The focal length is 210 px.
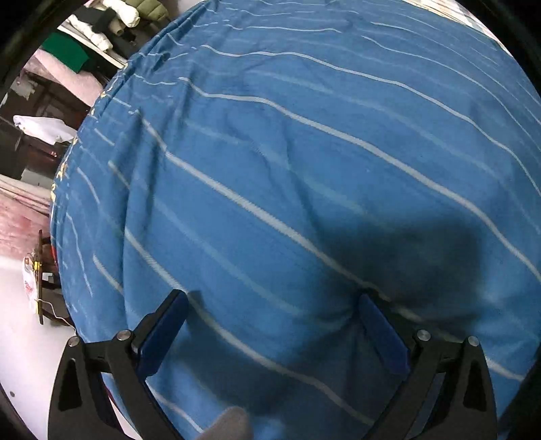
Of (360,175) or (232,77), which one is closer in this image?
(360,175)

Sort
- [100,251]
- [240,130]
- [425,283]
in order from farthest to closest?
1. [100,251]
2. [240,130]
3. [425,283]

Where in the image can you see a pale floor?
(20, 338)

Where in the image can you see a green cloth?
(64,50)

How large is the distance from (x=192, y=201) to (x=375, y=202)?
100 mm

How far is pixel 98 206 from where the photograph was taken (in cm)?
15.4

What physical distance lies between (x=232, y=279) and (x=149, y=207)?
0.08 m

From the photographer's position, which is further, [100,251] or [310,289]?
[100,251]

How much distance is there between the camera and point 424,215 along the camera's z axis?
0.247 ft

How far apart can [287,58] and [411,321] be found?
19.0 cm

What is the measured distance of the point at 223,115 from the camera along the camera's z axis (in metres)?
0.12

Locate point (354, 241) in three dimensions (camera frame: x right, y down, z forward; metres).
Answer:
(0.038, 0.005, 0.088)

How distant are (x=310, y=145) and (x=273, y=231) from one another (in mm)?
48

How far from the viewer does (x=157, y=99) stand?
0.546 feet

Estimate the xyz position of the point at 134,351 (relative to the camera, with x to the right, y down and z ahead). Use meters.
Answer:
(-0.052, 0.045, 0.055)

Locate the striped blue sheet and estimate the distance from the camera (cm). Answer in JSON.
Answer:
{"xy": [304, 169], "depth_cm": 9.5}

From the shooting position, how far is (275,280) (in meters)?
0.10

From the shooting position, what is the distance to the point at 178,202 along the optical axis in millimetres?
120

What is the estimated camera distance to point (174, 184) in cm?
12.4

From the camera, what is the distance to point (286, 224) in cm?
9.6
